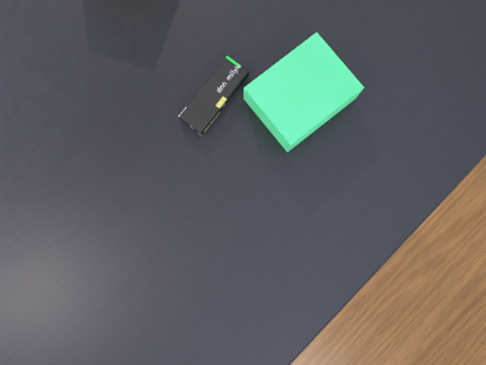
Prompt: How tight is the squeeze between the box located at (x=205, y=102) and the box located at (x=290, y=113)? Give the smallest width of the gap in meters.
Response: 0.01

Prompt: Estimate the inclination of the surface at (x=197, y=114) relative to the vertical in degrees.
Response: 90

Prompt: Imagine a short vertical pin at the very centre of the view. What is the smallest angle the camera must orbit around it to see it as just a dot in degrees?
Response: 7

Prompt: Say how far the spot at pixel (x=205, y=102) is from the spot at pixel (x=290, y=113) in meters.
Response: 0.08

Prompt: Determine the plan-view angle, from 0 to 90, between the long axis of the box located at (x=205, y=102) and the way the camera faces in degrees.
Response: 39

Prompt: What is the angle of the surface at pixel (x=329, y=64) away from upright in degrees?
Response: 90

